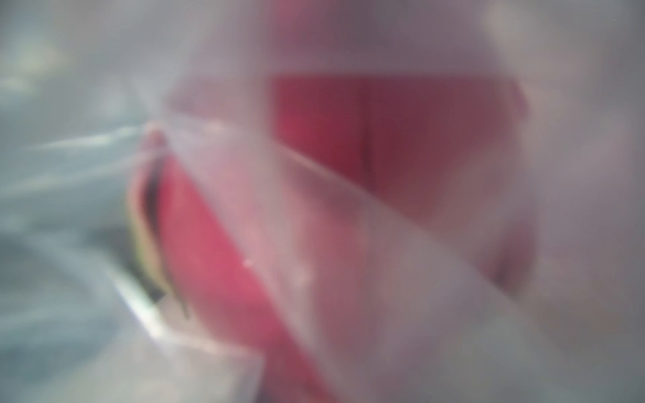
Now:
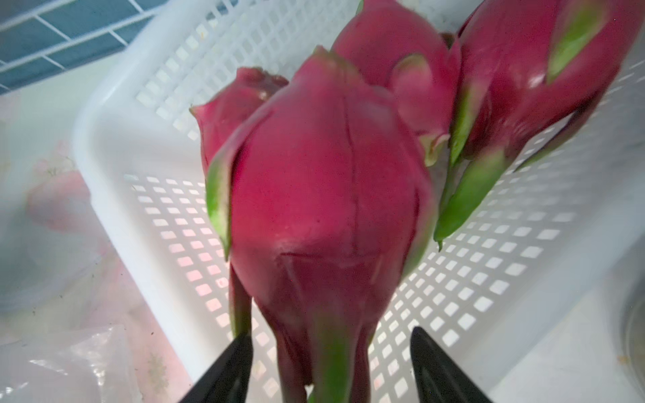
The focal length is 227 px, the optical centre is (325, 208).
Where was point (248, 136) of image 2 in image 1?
moved
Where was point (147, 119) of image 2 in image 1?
out of view
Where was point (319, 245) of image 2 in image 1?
moved
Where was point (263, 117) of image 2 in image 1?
moved
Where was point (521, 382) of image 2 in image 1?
out of view
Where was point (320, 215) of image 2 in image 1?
moved
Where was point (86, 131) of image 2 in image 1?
out of view
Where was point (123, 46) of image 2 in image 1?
out of view
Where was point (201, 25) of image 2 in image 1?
out of view
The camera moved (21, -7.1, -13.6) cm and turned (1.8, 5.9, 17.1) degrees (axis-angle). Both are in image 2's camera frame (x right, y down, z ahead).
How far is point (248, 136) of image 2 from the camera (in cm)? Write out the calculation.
In image 1: it moved, so can't triangulate
Depth by eye ≈ 7.2 cm
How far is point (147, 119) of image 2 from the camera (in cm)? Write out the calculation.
In image 1: out of view, so can't triangulate
Depth by eye ≈ 18.0 cm
